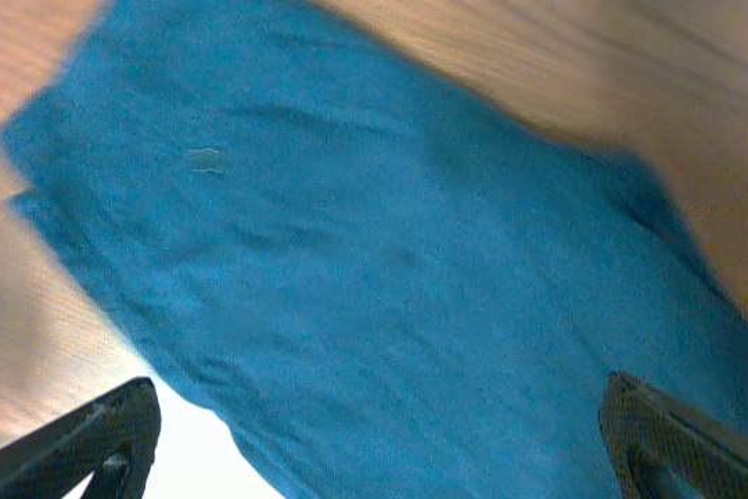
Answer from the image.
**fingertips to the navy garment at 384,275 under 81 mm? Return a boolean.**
False

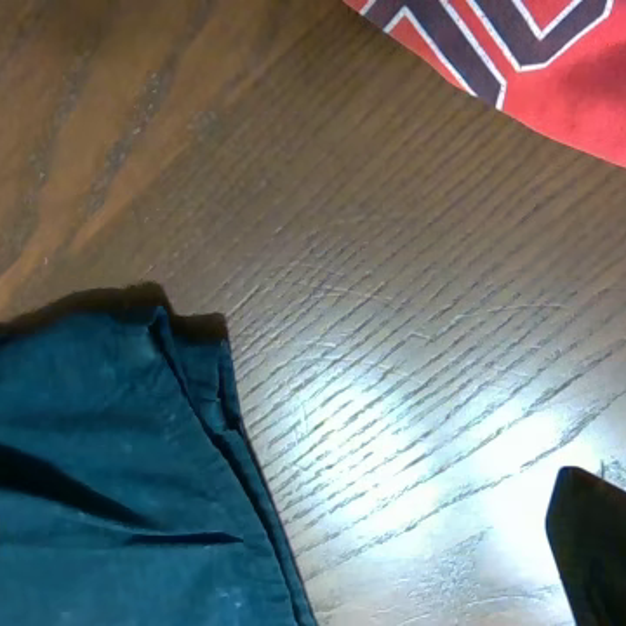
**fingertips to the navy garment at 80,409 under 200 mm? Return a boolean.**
True

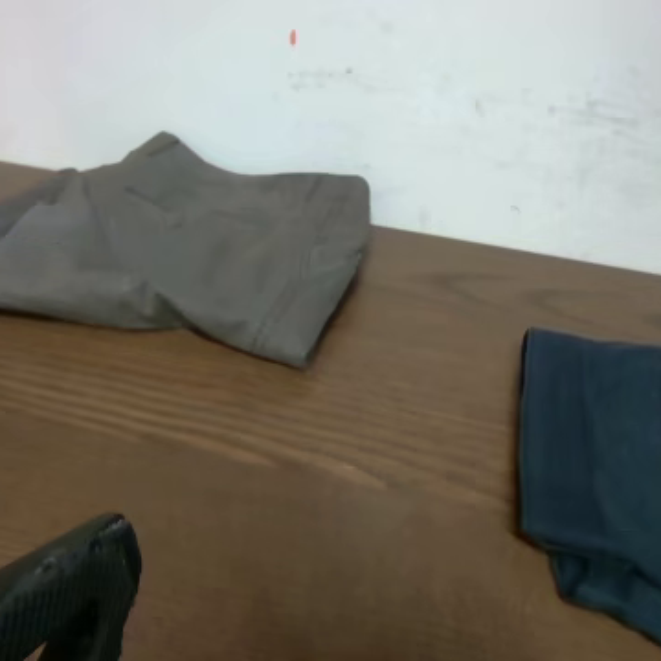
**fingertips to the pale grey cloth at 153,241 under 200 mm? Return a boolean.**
False

